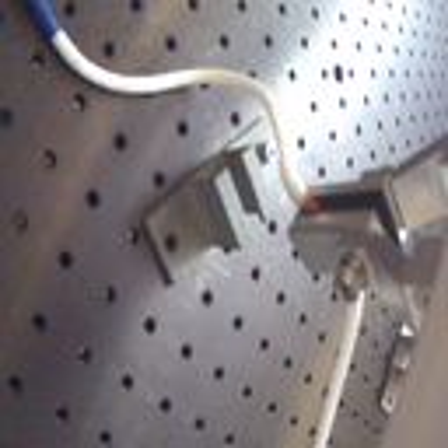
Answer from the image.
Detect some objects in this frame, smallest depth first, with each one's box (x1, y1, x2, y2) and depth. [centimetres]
1. gray metal bracket: [144, 122, 270, 284]; 17.7 cm
2. gray metal bracket: [382, 322, 416, 413]; 32.1 cm

